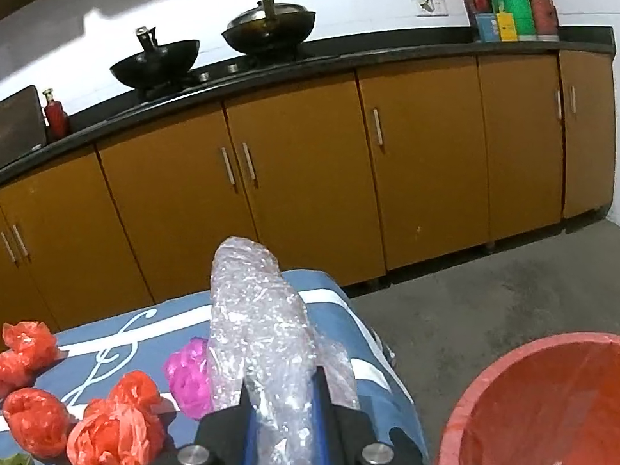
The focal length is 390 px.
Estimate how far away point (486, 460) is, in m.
0.317
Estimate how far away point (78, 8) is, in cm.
116.4
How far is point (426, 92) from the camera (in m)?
1.009
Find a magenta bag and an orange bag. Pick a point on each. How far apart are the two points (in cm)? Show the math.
Magenta bag: at (185, 367), depth ≈ 32.3 cm
Orange bag: at (39, 419), depth ≈ 29.5 cm
Gap in the image plane ≈ 15.0 cm
Depth gap = 32.3 − 29.5 = 2.8 cm
Total distance = √(gap in the image plane² + depth gap²) = √(15.0² + 2.8²) = 15.3 cm
